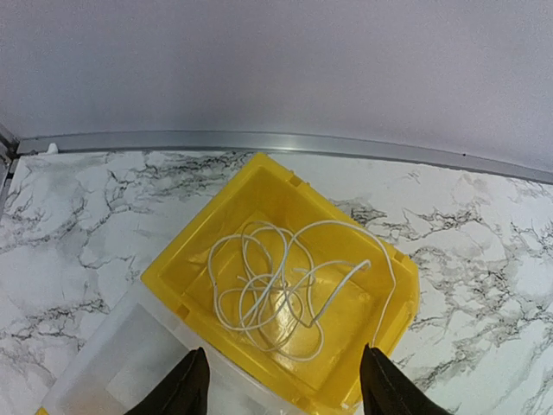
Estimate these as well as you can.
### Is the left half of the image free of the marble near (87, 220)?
no

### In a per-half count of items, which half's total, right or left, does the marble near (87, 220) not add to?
right

